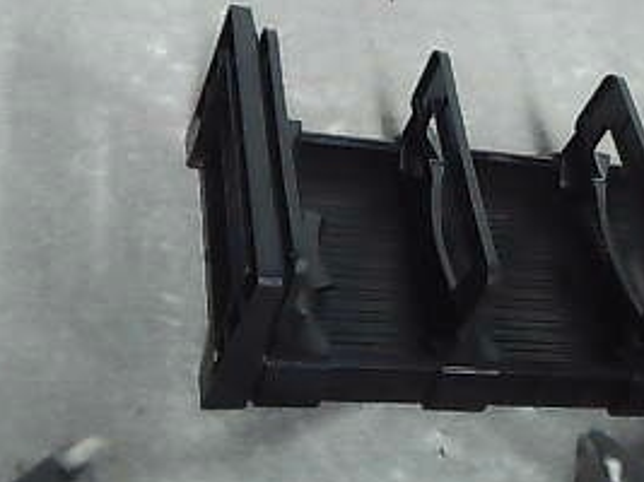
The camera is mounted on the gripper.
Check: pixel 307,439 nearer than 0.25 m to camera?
no
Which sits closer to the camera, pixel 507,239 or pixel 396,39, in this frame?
pixel 507,239
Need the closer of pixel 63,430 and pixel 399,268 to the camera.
pixel 63,430
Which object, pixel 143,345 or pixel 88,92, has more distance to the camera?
pixel 88,92
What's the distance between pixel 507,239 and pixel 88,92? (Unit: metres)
0.182 m
